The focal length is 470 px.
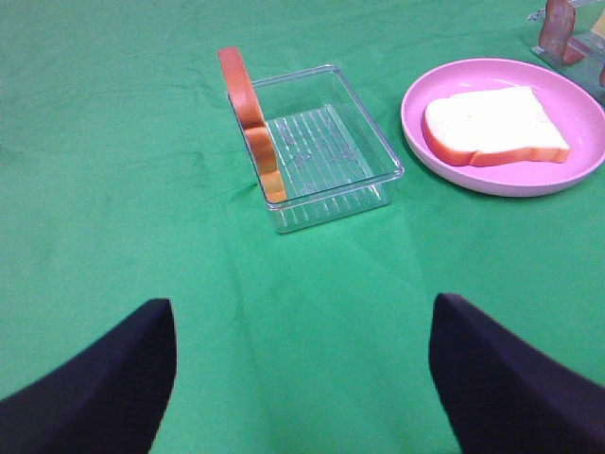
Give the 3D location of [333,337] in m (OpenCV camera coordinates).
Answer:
(0.026, 0.106, 0.377)

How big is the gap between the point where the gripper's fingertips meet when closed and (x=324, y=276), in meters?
0.30

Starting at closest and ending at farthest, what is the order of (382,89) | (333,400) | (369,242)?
1. (333,400)
2. (369,242)
3. (382,89)

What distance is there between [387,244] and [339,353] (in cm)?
11.5

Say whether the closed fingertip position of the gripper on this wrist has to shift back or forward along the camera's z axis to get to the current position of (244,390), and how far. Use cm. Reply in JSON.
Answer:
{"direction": "forward", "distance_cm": 23.2}

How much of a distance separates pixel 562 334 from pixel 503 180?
163 millimetres

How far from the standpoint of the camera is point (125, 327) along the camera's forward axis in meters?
0.10

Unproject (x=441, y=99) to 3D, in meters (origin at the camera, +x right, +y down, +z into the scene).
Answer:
(0.161, -0.121, 0.533)

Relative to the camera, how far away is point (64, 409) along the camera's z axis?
71 millimetres

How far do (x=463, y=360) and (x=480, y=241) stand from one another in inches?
14.01

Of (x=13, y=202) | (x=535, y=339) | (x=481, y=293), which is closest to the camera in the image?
(x=535, y=339)

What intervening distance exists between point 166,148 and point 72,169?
10.4 cm

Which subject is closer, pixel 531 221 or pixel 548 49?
pixel 531 221

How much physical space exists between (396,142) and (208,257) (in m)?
0.24

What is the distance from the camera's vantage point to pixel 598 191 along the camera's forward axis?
0.46 metres

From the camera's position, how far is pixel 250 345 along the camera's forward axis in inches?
14.79

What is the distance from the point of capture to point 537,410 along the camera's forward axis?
7.2 cm

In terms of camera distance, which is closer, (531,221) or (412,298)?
(412,298)

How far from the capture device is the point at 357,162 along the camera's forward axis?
0.50 metres

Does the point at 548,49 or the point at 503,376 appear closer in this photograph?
the point at 503,376

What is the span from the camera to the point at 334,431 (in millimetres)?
331

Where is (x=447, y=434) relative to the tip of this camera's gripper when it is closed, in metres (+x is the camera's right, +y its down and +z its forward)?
(0.102, 0.127, 0.206)

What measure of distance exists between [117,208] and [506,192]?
1.260 ft

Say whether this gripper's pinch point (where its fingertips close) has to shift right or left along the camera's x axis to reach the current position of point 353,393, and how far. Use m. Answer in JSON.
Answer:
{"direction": "right", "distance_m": 0.039}

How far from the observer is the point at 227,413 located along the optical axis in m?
0.34

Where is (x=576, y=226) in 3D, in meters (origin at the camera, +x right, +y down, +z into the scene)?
(0.256, 0.019, 0.437)

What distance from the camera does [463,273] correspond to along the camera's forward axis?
41.0 cm
